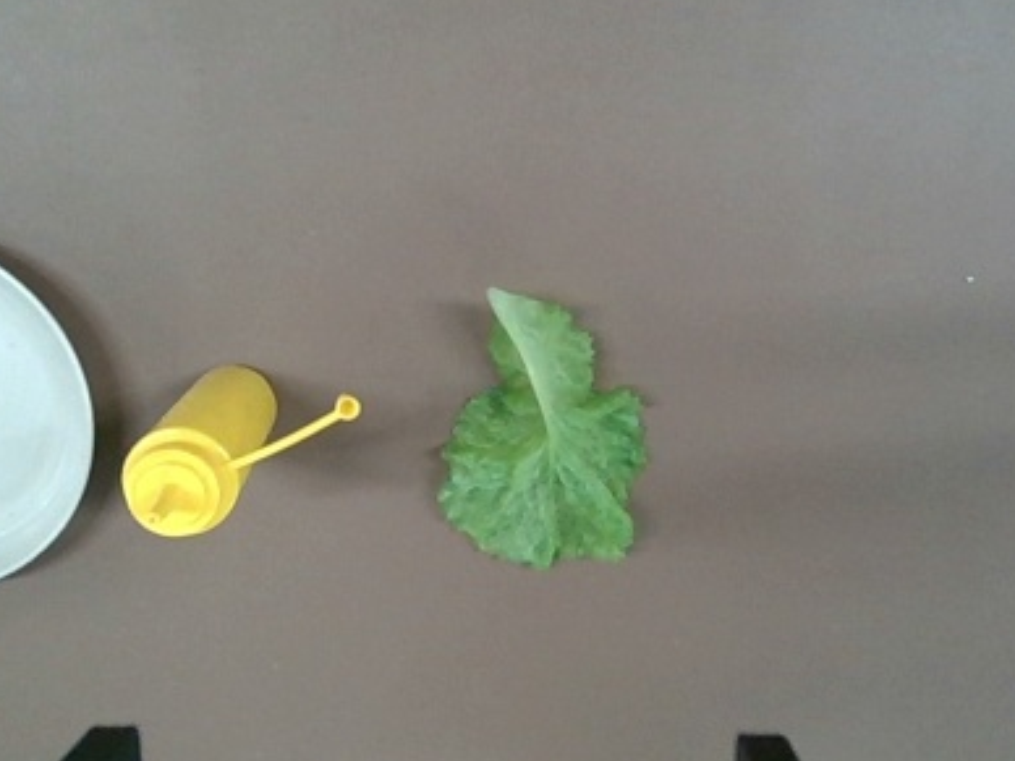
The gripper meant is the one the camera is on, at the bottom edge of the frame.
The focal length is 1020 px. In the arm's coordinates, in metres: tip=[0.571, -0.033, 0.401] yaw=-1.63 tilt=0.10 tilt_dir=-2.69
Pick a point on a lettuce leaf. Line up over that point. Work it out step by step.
Lettuce leaf: at (545, 461)
Spot straight below the gripper: (448, 347)
Offset right in the picture ≈ 0.051 m
Offset up in the picture ≈ -0.061 m
Picture right, in the arm's axes = (cos(yaw), sin(yaw)) = (cos(-1.63), sin(-1.63)) = (-0.059, -0.998)
Picture up, in the arm's axes = (-sin(yaw), cos(yaw)) = (0.998, -0.059)
Move = offset right * picture right + offset up * picture up = 0.051 * (-0.059, -0.998) + (-0.061) * (0.998, -0.059) = (-0.064, -0.047) m
Goal = tip + move = (0.571, -0.033) + (-0.064, -0.047) = (0.507, -0.080) m
Length of the move = sqrt((-0.064)^2 + (-0.047)^2) = 0.079 m
Lined up before moving (within 0.02 m)? 0.079 >= 0.02, so no
